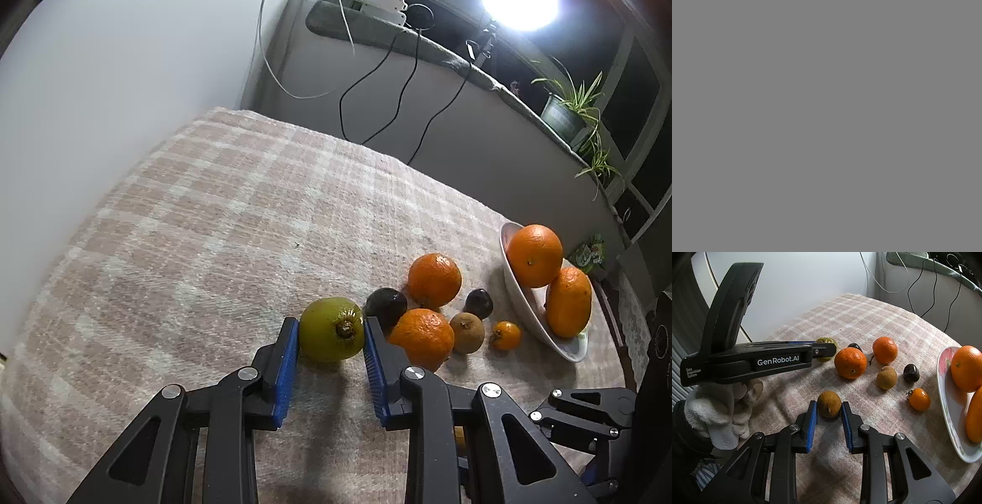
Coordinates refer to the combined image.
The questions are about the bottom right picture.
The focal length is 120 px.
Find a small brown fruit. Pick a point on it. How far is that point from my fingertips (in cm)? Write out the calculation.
Where the fingertips would meet: pixel (828, 407), depth ~ 12.9 cm
Small brown fruit: pixel (829, 402), depth ~ 11.4 cm
Forward = object depth - fingertip depth = 11.4 - 12.9 = -1.5 cm
Right of the fingertips ~ 0.0 cm
Down from the fingertips ~ -1.0 cm
Distance = sqrt(forward**2 + right**2 + down**2) = sqrt((-1.5)**2 + 0.0**2 + (-1.0)**2) = 1.8 cm
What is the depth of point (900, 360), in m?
0.153
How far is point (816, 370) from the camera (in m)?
0.167
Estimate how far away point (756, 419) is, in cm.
13.6
